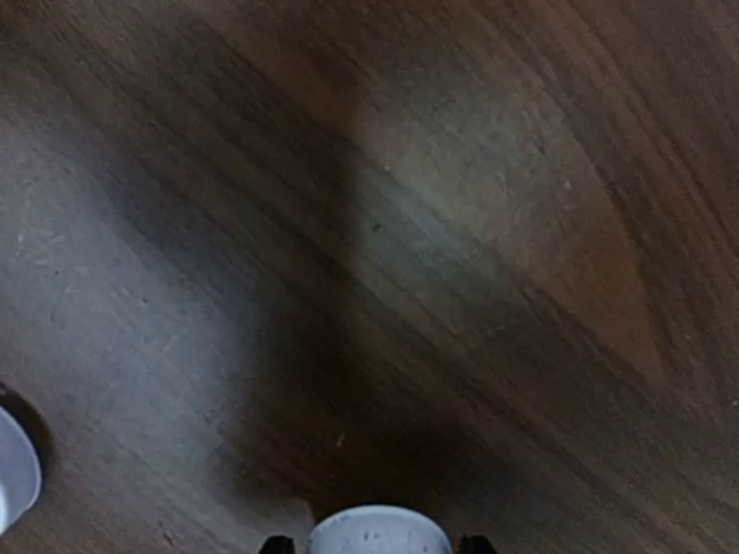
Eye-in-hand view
The z-distance from the camera to pixel (508, 544) is one hundred fourteen millimetres.
A string stretched from pixel (668, 73) to pixel (268, 233) would measure eighty-four millimetres.
The distance from the camera to pixel (668, 73) is ninety-six millimetres.
